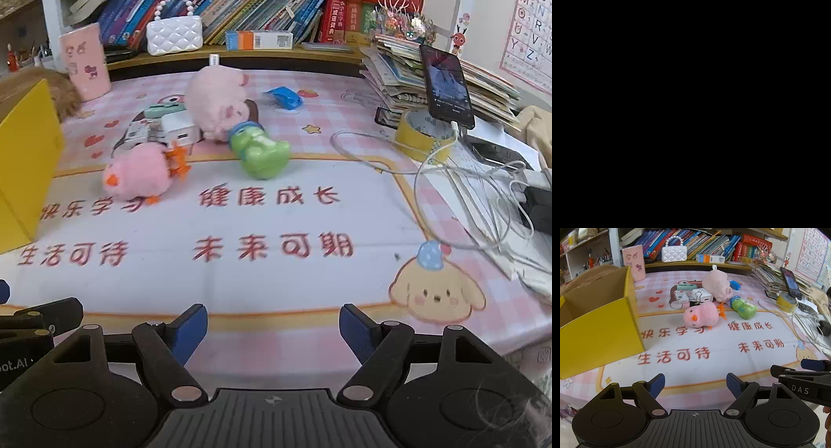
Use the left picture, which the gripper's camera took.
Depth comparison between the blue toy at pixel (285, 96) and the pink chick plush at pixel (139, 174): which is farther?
the blue toy
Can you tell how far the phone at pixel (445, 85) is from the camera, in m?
around 0.349 m
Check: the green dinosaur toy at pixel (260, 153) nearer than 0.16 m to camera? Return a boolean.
false
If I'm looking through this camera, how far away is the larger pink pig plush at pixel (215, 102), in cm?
around 31.3 cm
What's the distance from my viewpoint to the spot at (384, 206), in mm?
around 290 mm
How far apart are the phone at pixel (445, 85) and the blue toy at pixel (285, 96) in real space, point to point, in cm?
around 25.1 cm
